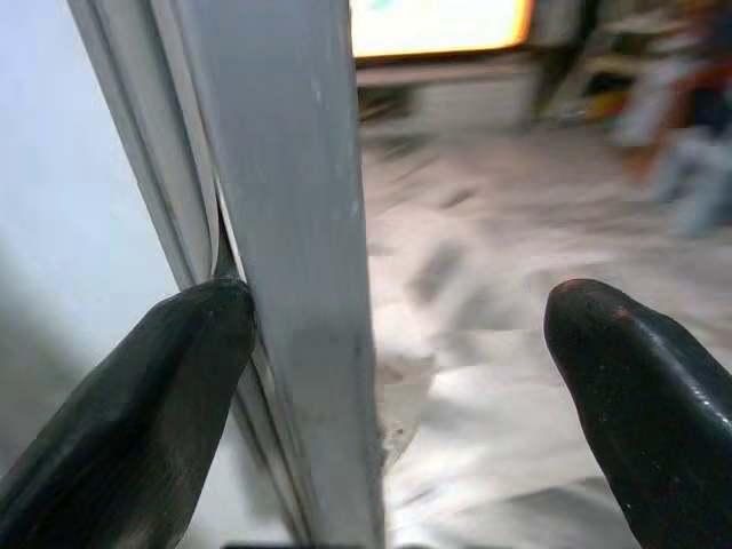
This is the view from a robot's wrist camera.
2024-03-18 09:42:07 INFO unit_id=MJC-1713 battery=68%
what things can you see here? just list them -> two black gripper fingers, a grey frame, a bright screen, pale crumpled sheeting
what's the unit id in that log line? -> MJC-1713
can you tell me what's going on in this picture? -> a gripper with two dark fingers is open around the edge of a grey upright frame, with a blurry, cluttered room behind it.
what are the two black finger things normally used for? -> they're used for gripping and holding objects.
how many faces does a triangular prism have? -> five
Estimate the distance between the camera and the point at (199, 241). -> 107 millimetres
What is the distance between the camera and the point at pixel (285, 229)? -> 90 millimetres
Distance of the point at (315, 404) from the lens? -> 121 millimetres
